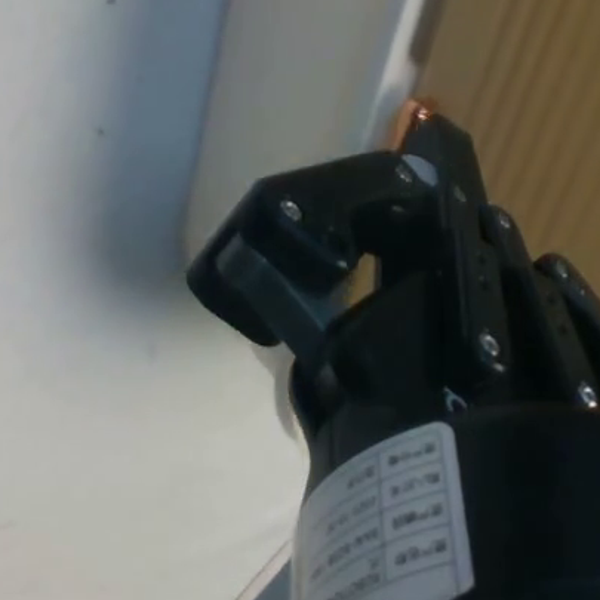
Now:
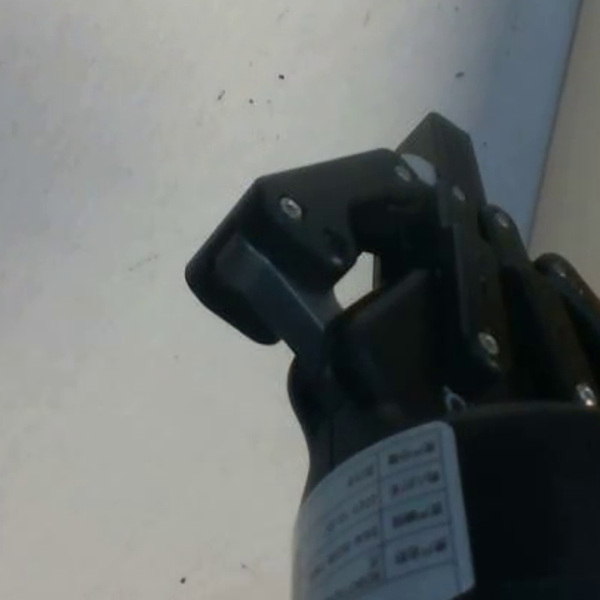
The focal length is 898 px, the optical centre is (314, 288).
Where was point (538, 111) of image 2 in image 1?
[200, 48]
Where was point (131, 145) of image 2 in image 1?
out of view
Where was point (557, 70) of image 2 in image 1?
[220, 6]
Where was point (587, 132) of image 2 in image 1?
[245, 79]
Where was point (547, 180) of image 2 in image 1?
[209, 120]
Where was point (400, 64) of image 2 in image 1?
out of view
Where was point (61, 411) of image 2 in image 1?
out of view
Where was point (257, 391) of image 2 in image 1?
out of view
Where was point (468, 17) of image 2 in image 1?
out of view
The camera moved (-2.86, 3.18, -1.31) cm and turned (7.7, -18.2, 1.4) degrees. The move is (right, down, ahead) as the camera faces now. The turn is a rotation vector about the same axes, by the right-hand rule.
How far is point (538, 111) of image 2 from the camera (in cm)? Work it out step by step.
Match in image 1: (200, 48)
Lens distortion: small
With the camera's turn undone = (200, 48) rotated by (-7.7, 18.2, -1.4) degrees = (483, 172)
Shift in y = 172 - 111 = 61 px
Pixels from centre = 172 - 288 = -116 px
Depth = (focal length × move down - pixels from centre × move ahead) / shift = (898 × 3.18 - (-116) × (-1.31)) / 61 = (2855.64 - 151.96) / 61 = 2703.68 / 61 = 44.3 cm
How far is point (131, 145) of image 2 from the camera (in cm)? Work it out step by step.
Match in image 1: out of view, so can't triangulate
Depth ≈ 38.8 cm
